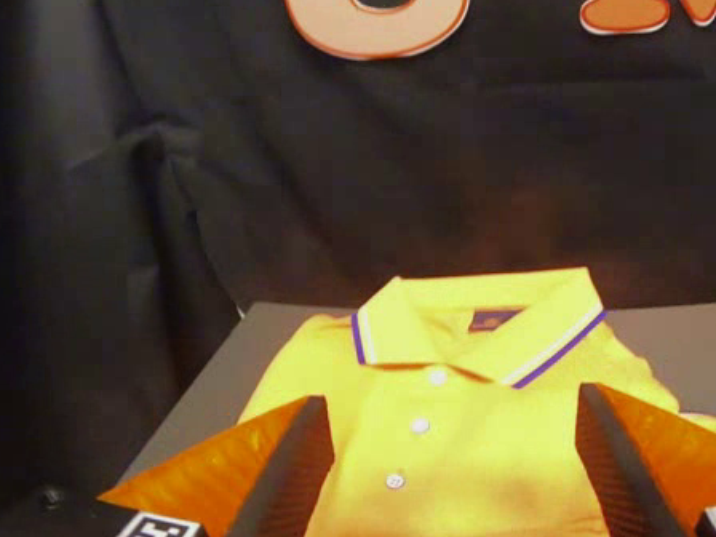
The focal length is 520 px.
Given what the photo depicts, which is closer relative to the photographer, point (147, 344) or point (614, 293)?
point (614, 293)

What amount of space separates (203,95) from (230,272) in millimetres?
394

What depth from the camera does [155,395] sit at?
940 millimetres

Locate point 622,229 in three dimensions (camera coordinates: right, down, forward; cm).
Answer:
(40.2, -5.9, 71.3)

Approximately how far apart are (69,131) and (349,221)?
498 millimetres

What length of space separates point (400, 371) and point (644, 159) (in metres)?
0.54

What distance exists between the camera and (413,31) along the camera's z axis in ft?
2.03

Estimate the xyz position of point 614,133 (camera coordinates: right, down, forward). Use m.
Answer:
(0.353, -0.208, 0.626)

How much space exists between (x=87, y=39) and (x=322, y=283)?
64.9 cm

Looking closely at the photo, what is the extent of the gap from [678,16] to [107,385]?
114.0cm

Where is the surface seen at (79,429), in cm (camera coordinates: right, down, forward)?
(-53.4, 36.7, 81.5)

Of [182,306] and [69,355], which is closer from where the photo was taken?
[69,355]

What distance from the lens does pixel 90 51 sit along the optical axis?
658 millimetres

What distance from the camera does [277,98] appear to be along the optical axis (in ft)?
2.49

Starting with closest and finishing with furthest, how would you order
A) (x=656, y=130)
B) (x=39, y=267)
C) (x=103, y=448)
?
(x=656, y=130) < (x=39, y=267) < (x=103, y=448)

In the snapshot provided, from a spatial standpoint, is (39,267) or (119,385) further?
(119,385)

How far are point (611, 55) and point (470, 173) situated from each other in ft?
0.94

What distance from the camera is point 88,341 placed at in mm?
808

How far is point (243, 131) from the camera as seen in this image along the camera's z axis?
815mm

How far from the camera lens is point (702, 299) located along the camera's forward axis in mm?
745

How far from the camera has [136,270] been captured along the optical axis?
85.1 centimetres

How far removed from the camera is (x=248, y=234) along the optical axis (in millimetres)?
949

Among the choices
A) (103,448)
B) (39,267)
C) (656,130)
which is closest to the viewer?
(656,130)
